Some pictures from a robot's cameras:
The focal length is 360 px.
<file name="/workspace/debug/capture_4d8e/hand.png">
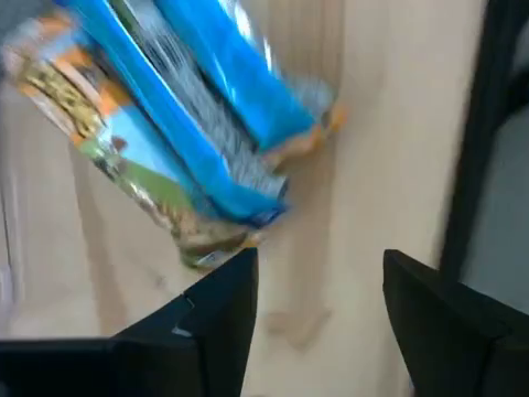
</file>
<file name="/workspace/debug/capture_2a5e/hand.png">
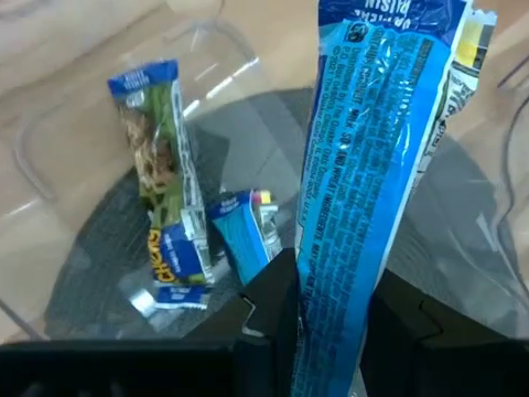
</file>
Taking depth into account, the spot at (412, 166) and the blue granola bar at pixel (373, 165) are 0.8 cm apart.
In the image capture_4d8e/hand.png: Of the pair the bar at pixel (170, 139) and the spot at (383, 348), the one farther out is the spot at (383, 348).
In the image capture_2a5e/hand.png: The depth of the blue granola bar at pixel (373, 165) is 7.2 cm.
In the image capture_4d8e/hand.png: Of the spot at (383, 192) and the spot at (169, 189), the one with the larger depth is the spot at (383, 192).
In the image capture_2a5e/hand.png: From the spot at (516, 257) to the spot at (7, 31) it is 39.8 cm.
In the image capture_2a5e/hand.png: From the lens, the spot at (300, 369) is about 8.5 cm away.
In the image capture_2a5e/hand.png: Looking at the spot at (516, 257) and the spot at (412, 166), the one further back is the spot at (516, 257).
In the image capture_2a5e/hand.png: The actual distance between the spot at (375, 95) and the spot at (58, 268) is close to 19.4 cm.
